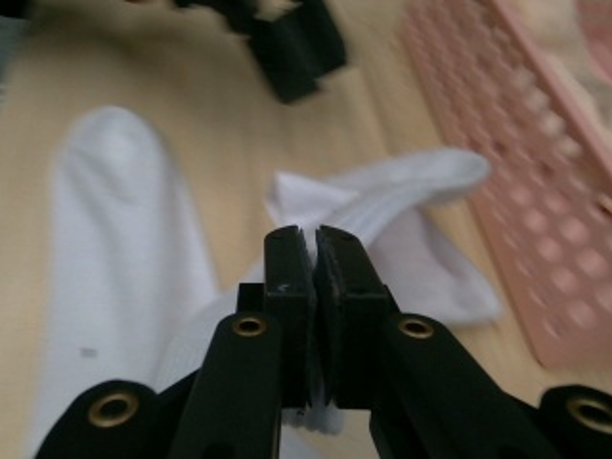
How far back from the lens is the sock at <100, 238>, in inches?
about 8 inches
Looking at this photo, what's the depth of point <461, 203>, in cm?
about 25 centimetres
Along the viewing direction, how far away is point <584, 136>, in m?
about 0.17 metres
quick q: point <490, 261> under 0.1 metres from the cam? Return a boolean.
false
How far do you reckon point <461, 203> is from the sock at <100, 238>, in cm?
about 20 centimetres
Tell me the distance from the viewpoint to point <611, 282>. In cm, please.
about 16 centimetres
